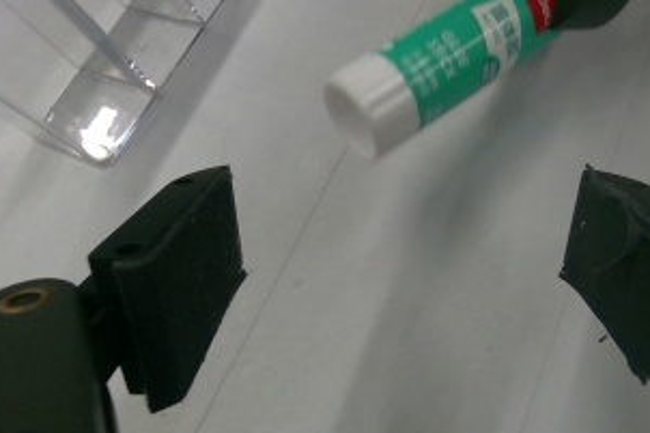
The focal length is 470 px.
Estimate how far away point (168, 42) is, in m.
0.229
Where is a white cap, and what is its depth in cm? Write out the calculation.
Pixel: (371, 102)
Edge pixels: (347, 68), (397, 143)
Size in the image = sqrt((397 - 347)^2 + (143 - 68)^2) = 90 px
True size ≈ 2.3 cm
Depth = focal length * true size / size in the image = 470 * 2.3 / 90 = 12.0 cm
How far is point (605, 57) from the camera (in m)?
0.170
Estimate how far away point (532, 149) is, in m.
0.164
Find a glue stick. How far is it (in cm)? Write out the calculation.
Pixel: (405, 82)
Edge pixels: (426, 22), (473, 94)
Size in the image = sqrt((473 - 426)^2 + (94 - 22)^2) = 86 px
True size ≈ 2.3 cm
Depth = focal length * true size / size in the image = 470 * 2.3 / 86 = 12.6 cm
